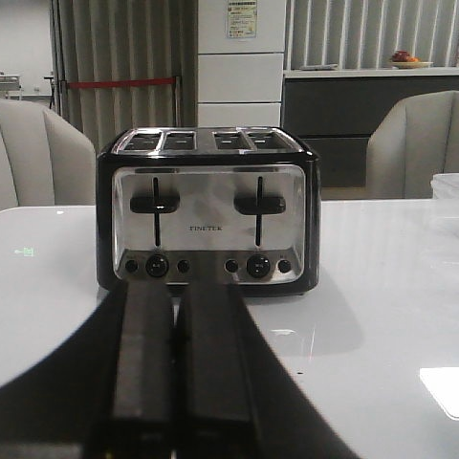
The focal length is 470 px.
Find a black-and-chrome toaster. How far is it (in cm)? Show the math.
Pixel: (216, 205)
Opposite edges: (97, 210), (318, 210)
Size in pixels = 318 - 97 = 221 px
Real size ≈ 24.8 cm
Depth = focal length × real size / size in pixels = 470 × 24.8 / 221 = 52.7 cm
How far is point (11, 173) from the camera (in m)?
1.535
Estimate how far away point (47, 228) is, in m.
0.817
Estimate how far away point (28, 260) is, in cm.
68.3
